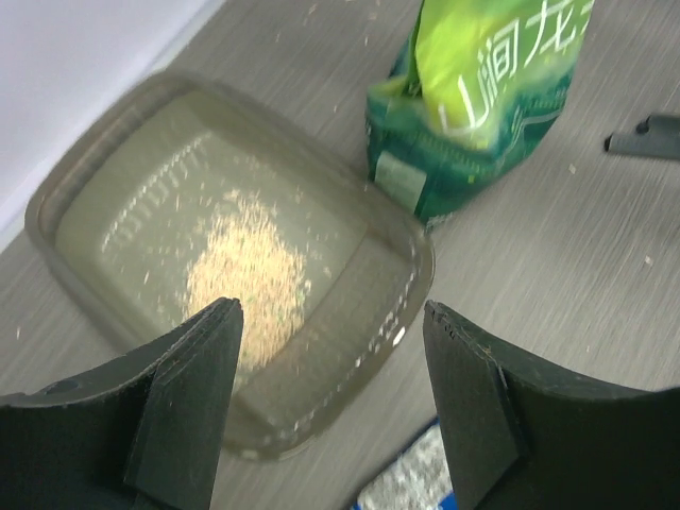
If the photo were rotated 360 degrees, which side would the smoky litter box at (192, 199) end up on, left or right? Left.
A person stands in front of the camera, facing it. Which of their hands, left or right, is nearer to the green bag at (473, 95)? Left.
